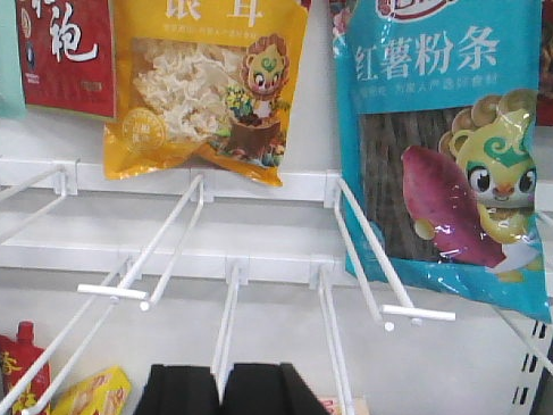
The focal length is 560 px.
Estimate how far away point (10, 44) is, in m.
0.306
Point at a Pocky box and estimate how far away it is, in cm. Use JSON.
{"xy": [437, 74], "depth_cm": 45.1}
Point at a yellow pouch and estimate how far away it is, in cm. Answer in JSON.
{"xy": [208, 68], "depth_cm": 49.9}
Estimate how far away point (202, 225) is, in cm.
62.6
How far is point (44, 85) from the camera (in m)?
0.546
